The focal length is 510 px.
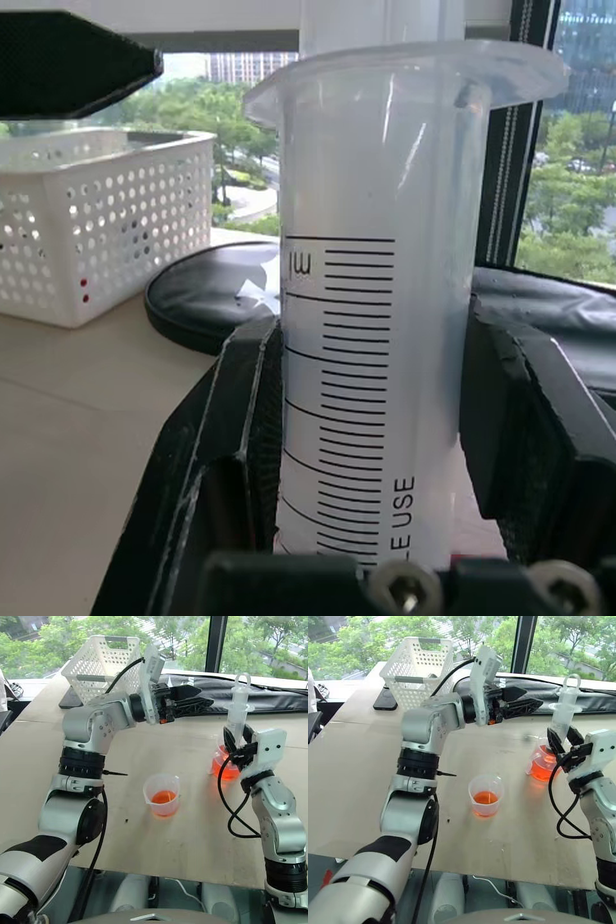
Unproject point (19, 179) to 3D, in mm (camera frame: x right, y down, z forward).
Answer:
(-196, -88, 342)

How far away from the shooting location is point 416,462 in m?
0.090

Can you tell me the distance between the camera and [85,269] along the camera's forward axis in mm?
385

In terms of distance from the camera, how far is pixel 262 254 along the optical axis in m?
0.493

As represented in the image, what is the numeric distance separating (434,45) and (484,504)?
2.77 inches

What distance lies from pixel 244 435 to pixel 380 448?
0.034 m

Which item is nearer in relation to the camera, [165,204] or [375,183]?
[375,183]

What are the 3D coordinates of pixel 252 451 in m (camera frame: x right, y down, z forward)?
(-0.007, 0.018, 0.064)

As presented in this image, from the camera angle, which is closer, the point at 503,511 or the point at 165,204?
the point at 503,511

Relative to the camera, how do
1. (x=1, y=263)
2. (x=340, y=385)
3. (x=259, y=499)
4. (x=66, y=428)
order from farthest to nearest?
1. (x=1, y=263)
2. (x=66, y=428)
3. (x=340, y=385)
4. (x=259, y=499)

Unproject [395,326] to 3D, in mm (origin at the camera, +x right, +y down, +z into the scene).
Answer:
(14, 3, 84)

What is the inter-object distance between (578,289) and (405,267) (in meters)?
0.384

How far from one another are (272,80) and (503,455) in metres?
0.072

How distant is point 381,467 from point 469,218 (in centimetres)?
4.6

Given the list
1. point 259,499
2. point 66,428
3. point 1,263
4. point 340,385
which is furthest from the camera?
point 1,263

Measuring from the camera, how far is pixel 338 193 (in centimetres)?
8.3

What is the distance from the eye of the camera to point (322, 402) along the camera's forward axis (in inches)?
3.52

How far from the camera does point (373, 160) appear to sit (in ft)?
0.264

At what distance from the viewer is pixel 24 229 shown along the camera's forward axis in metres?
0.360

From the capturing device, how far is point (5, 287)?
15.70 inches

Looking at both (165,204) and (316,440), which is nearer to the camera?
(316,440)

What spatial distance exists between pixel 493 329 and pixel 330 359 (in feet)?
0.089

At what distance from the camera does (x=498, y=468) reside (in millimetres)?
74
